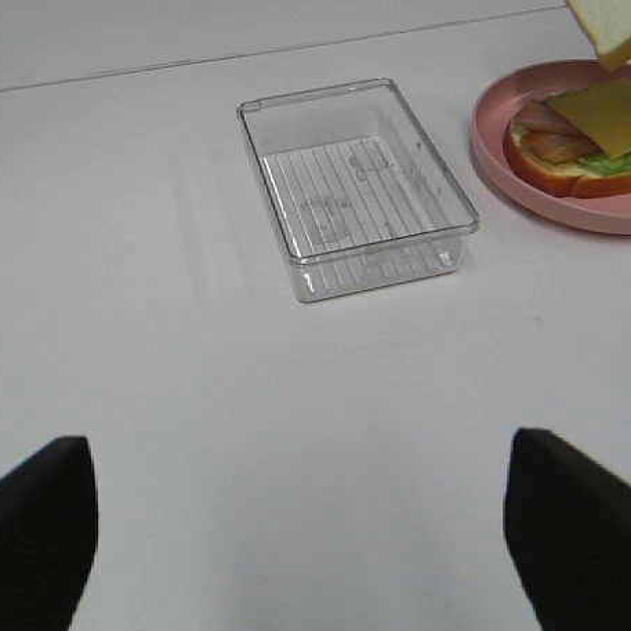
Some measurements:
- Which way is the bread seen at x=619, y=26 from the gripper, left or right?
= right
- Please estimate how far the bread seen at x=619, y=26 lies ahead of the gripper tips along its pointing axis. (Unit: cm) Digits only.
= 38.0
